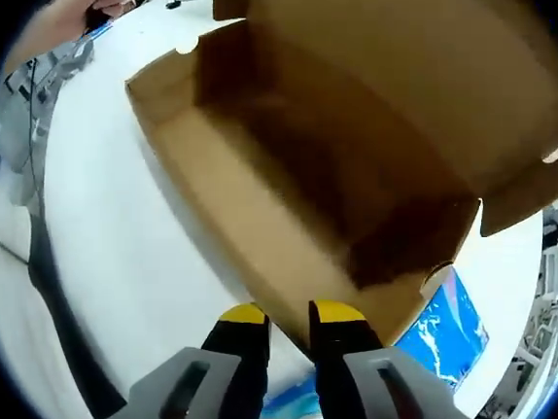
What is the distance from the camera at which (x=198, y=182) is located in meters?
0.187

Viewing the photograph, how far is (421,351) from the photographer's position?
94 millimetres

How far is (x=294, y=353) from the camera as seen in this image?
0.147 meters

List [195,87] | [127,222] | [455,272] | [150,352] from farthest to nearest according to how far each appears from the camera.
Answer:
[195,87] → [127,222] → [150,352] → [455,272]

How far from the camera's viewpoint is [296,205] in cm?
17.6

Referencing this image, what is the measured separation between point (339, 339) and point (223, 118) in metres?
0.230

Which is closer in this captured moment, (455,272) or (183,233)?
(455,272)

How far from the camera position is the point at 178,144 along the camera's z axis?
20.0 centimetres

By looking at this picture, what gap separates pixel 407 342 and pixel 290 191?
157 mm

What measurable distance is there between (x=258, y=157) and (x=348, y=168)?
87 mm

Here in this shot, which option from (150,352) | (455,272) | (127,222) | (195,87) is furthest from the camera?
(195,87)

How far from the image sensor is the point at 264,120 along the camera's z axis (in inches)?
8.24

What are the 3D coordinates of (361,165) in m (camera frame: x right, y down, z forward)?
(0.079, -0.043, 0.185)

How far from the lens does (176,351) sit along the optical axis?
5.49 inches

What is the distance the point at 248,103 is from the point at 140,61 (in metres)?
0.317

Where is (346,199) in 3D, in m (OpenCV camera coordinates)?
(0.061, -0.009, 0.177)

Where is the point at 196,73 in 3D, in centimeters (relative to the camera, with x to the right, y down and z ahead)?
(-9.4, -15.4, 18.1)

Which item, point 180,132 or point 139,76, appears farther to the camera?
point 180,132

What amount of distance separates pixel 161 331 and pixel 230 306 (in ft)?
0.253

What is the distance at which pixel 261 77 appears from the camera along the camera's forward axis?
22.0 centimetres

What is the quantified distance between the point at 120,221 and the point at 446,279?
1.015ft

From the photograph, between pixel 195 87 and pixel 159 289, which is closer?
pixel 159 289

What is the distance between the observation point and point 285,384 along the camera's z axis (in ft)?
0.446
